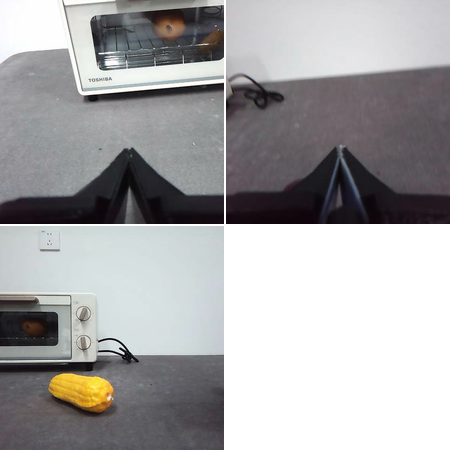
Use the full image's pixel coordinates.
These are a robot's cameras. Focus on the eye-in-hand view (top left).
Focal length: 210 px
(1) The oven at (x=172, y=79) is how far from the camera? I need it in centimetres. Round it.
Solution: About 38 centimetres.
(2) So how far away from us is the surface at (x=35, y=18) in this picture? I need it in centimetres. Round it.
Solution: About 72 centimetres.
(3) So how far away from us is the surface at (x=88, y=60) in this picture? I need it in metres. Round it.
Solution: About 0.36 metres.
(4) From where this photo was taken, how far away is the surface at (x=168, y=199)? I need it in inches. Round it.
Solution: About 2 inches.
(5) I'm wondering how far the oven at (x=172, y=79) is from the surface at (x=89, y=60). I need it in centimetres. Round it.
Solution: About 15 centimetres.
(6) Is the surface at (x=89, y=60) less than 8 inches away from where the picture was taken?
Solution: Nope.
